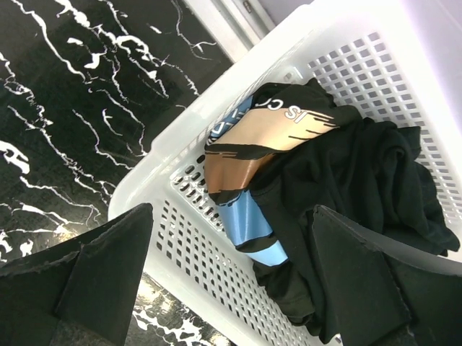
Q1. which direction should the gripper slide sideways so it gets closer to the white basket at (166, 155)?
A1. left

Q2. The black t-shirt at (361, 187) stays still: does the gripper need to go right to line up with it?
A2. yes

